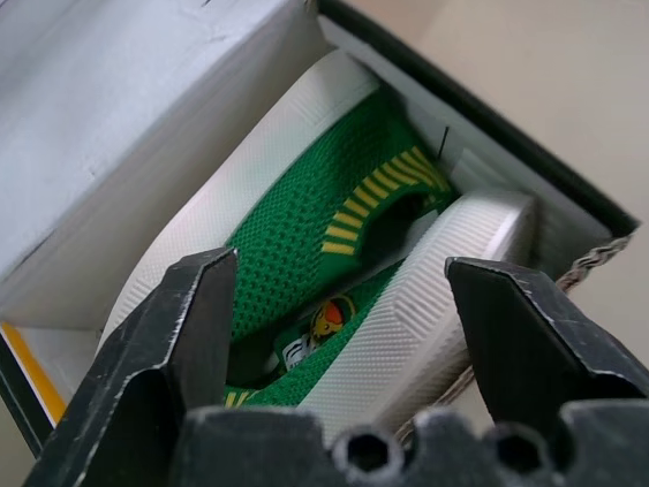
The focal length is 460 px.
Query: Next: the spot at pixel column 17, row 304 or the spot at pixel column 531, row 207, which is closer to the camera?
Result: The spot at pixel column 531, row 207.
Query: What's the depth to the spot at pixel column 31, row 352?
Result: Roughly 154 mm.
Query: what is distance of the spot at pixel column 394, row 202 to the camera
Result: It's roughly 180 mm from the lens.
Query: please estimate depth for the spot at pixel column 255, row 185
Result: That's 154 mm.
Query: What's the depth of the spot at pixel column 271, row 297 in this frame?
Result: Somewhere near 158 mm.
